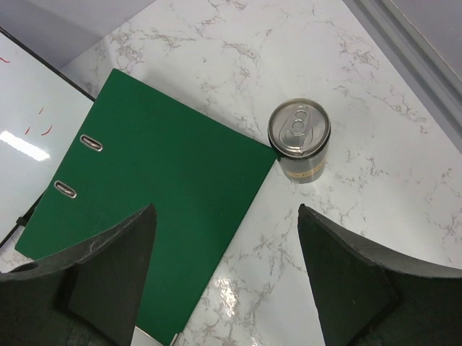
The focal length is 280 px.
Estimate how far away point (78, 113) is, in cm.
45.8
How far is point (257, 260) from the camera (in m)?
0.380
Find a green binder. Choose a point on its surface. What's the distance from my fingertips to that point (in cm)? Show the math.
Where the fingertips would meet: pixel (226, 213), depth ≈ 14.9 cm
Green binder: pixel (169, 158), depth ≈ 41.1 cm
Ahead = object depth - fingertip depth = 41.1 - 14.9 = 26.2 cm
Right of the fingertips ≈ -8.6 cm
Down from the fingertips ≈ -4.3 cm
Total distance = √(ahead² + right² + down²) = √(26.2² + (-8.6)² + (-4.3)²) = 27.9 cm
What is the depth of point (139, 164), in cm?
41.3
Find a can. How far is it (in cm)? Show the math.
Pixel: (299, 124)
Edges: (269, 140), (328, 140)
Apparent size = 328 - 269 = 59 px
Physical size ≈ 5.1 cm
Distance from the camera = focal length · physical size / apparent size = 280 · 5.1 / 59 = 24.2 cm
